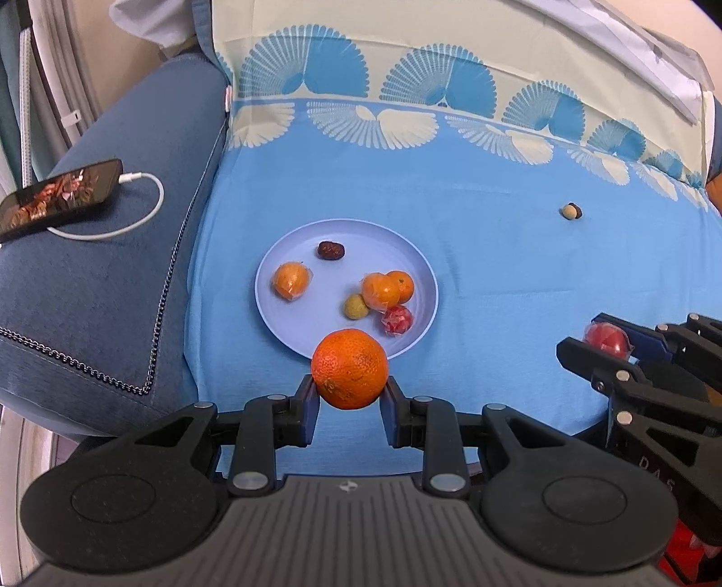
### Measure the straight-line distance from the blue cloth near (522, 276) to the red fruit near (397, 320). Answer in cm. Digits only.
21.3

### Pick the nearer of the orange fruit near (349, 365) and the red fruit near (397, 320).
orange fruit

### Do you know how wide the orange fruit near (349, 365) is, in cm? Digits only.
3.1

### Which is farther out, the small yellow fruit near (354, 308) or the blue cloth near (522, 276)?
blue cloth

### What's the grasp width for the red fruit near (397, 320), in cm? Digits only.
3.1

